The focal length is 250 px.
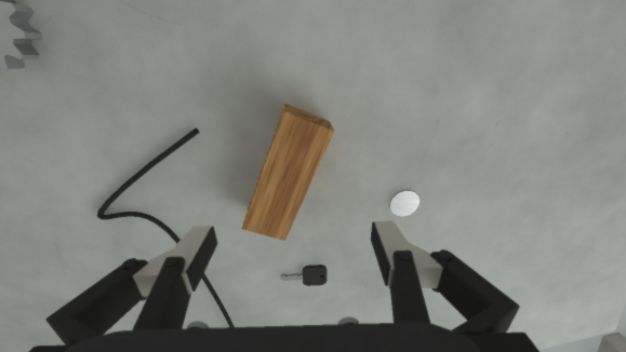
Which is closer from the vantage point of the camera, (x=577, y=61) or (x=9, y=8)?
(x=9, y=8)

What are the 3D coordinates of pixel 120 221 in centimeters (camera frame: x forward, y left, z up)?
(20.7, 15.7, -3.8)

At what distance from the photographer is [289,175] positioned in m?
0.169

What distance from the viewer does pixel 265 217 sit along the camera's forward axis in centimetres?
18.2

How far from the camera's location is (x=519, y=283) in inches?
10.70

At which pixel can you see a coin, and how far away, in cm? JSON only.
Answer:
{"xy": [404, 203], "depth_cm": 21.5}

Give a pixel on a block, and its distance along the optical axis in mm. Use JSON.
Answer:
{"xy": [288, 172], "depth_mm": 168}

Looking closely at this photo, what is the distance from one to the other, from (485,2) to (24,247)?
389 mm

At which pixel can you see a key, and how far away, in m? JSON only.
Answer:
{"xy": [309, 275], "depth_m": 0.242}

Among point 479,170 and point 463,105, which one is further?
point 479,170

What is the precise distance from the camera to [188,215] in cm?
20.9

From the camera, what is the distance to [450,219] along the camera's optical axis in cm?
22.9

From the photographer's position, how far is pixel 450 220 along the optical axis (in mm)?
229

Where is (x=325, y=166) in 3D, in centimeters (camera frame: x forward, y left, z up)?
(19.8, -1.0, 0.7)

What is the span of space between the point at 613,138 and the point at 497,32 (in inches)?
5.66

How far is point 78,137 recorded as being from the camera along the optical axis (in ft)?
0.580

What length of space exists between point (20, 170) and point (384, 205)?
0.904 feet

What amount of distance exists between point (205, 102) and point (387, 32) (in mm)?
127

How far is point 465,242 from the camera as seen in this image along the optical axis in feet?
0.792
